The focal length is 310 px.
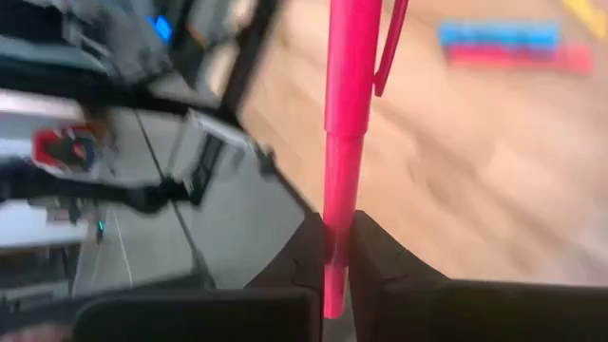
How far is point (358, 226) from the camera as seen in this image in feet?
0.30

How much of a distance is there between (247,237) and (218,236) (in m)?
0.40

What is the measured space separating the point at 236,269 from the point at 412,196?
2.06 m

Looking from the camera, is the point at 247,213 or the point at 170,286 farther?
the point at 170,286

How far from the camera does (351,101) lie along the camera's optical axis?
0.239 ft

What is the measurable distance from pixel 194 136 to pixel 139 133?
1600mm

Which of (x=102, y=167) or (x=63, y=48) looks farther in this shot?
(x=102, y=167)

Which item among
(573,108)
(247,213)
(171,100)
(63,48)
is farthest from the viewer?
(63,48)

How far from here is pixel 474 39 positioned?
35.2cm

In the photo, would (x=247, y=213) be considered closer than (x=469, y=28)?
No

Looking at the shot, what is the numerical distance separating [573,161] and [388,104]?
0.716 ft

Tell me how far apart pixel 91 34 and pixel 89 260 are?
3.64 m

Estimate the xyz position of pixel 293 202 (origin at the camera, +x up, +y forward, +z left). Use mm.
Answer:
(-55, 575, 15)

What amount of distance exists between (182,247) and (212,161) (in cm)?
242.2

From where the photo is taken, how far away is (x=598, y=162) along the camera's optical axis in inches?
10.96

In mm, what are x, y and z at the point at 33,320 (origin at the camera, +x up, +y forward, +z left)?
(-864, 1792, 1568)

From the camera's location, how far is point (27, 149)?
4.31 metres

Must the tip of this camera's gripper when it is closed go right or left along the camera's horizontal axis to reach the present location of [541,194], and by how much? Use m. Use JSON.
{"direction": "right", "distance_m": 0.232}

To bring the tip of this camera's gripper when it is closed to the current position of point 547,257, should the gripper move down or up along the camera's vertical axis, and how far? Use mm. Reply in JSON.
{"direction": "down", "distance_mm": 65}

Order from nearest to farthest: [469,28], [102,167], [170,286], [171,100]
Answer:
[469,28], [171,100], [170,286], [102,167]

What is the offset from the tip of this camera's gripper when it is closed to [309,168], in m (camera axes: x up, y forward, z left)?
(0.027, 0.438, -0.004)

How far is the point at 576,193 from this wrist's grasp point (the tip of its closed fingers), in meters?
0.31

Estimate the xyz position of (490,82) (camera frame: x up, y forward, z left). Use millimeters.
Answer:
(103, 344, -213)

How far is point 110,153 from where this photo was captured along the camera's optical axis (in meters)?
4.72

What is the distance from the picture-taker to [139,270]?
12.425 ft

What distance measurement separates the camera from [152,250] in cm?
348.6

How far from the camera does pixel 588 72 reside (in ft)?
0.94
